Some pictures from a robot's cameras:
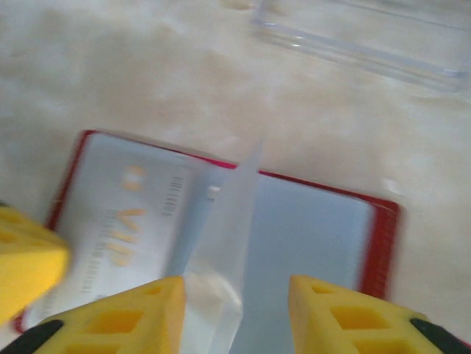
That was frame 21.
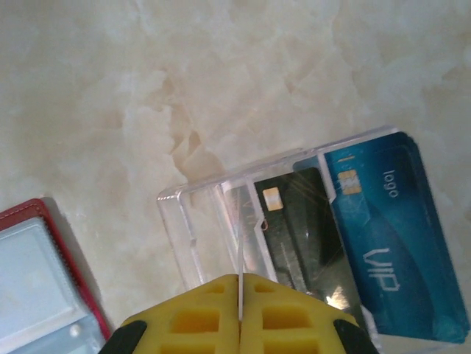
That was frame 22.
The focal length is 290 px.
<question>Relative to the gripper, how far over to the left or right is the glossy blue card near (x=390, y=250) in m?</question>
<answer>0.069 m to the right</answer>
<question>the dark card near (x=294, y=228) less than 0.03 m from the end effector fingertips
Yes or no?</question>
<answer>No</answer>
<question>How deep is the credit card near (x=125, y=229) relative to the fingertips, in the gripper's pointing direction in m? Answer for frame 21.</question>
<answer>Approximately 0.042 m</answer>
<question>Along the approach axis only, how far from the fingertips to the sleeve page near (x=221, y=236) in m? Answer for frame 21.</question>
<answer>Approximately 0.037 m</answer>
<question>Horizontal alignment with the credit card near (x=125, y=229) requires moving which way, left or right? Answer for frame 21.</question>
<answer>Left</answer>
